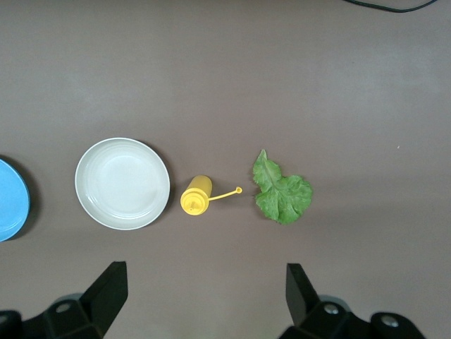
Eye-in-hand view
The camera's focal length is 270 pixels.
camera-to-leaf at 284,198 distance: 58.8 cm
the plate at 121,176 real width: 19.7 cm
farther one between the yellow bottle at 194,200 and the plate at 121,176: the plate
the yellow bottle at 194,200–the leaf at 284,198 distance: 22.5 cm
